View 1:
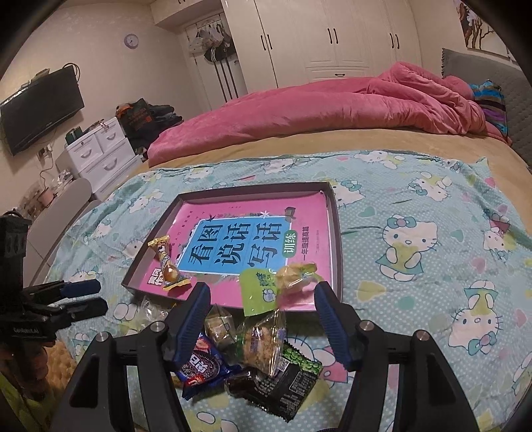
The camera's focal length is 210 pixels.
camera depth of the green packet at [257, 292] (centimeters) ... 20.6
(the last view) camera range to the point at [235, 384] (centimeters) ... 15.5
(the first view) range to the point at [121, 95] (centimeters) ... 135.1
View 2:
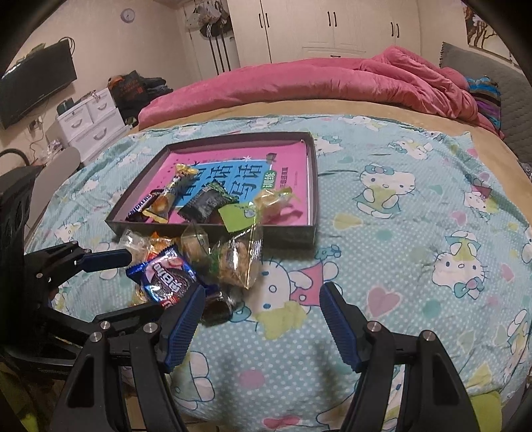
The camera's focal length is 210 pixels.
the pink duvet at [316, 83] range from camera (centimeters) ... 53.3
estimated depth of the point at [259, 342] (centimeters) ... 15.7
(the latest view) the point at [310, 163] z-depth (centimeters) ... 30.0
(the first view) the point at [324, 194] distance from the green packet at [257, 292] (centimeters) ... 20.8
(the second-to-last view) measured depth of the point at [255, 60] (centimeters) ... 184.9
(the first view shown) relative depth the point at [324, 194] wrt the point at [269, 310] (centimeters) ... 14.2
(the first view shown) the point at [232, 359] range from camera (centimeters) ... 17.4
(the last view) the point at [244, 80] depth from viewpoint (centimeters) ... 57.3
